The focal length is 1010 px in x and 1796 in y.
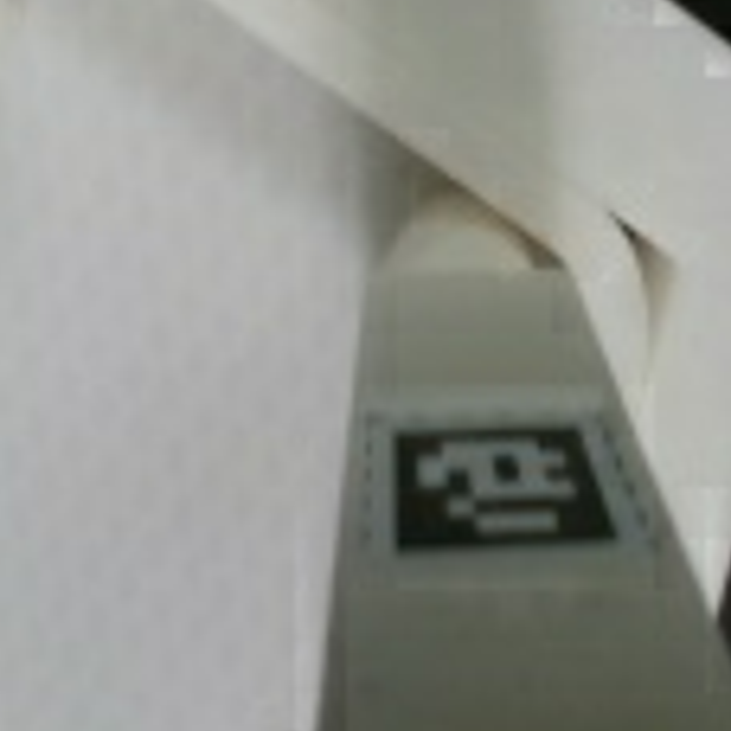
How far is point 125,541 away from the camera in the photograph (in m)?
0.193

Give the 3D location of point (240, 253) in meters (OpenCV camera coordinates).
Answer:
(-0.022, -0.011, 0.185)

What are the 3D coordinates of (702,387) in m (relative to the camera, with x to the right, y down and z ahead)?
(0.054, 0.002, 0.158)

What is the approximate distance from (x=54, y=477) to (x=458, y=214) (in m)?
0.081

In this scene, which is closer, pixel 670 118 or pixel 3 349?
pixel 670 118

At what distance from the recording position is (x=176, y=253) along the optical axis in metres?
0.186

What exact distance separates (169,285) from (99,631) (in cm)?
4.0

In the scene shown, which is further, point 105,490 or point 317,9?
point 105,490

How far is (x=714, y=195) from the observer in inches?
6.07

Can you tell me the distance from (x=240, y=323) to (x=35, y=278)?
0.036 meters

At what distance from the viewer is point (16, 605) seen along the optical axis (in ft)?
0.644

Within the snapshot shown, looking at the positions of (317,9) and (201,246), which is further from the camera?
(201,246)

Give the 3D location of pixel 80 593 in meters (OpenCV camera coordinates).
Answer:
(-0.053, 0.024, 0.195)

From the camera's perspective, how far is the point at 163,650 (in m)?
0.196

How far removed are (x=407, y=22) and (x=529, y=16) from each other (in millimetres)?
19

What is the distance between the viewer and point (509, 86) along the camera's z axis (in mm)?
153

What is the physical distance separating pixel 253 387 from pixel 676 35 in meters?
0.083

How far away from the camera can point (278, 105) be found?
0.592 ft

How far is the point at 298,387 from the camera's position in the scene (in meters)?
0.188

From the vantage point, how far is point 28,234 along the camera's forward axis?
0.613 ft

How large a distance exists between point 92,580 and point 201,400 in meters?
0.029
